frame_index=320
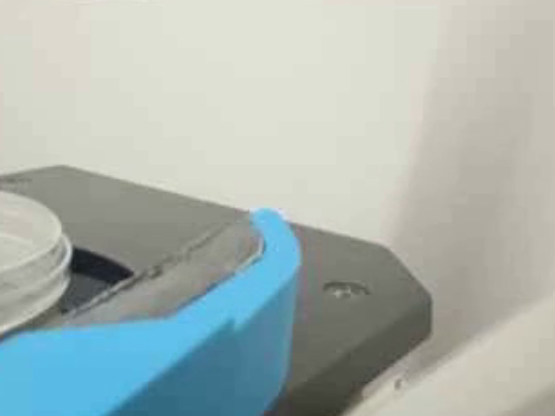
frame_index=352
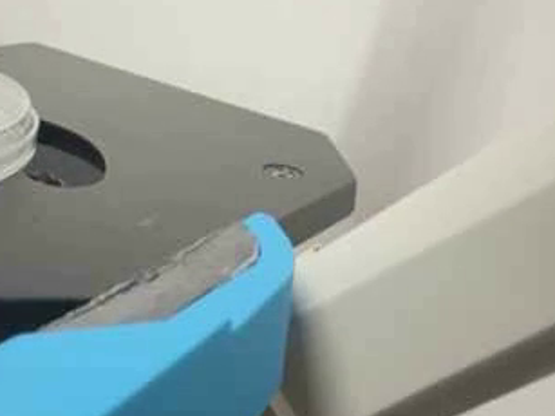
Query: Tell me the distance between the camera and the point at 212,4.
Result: 43 centimeters
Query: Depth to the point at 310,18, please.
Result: 41 centimeters
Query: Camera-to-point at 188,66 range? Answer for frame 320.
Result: 43 centimeters
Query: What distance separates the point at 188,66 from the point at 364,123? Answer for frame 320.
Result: 10 centimeters
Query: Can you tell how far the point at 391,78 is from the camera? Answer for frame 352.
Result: 40 centimeters
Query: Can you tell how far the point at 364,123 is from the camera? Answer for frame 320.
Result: 40 centimeters
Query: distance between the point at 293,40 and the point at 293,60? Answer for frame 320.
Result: 1 centimeter
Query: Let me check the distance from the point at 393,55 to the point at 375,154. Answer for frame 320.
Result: 5 centimeters
